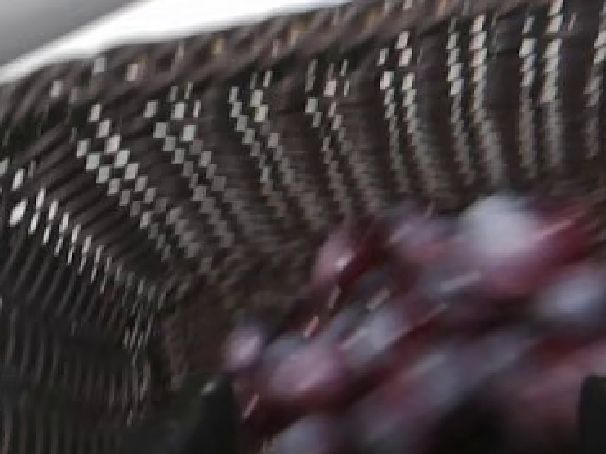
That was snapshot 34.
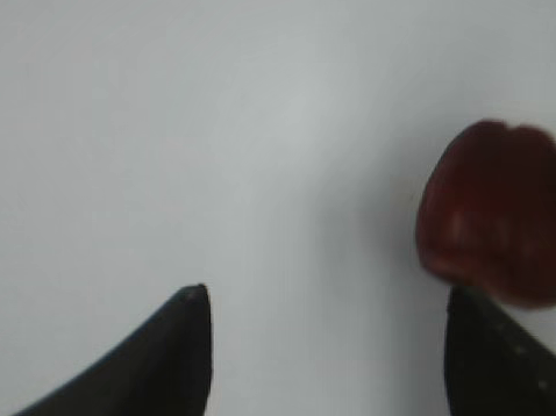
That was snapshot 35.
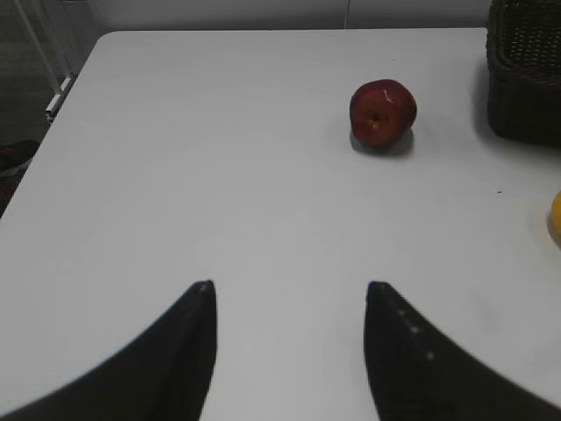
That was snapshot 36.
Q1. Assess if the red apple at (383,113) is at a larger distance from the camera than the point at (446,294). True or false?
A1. True

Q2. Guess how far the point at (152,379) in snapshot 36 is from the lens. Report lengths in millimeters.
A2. About 72 mm

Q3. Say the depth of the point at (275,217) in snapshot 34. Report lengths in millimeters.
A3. About 293 mm

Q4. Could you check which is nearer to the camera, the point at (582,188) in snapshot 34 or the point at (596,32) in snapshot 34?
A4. The point at (596,32) in snapshot 34

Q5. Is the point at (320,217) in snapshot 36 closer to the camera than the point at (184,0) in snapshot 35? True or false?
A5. False

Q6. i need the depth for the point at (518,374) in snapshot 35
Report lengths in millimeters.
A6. About 88 mm

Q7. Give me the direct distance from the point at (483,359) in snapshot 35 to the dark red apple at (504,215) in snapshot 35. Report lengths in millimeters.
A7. About 136 mm

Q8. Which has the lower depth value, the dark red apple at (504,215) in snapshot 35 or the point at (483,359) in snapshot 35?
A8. The point at (483,359) in snapshot 35

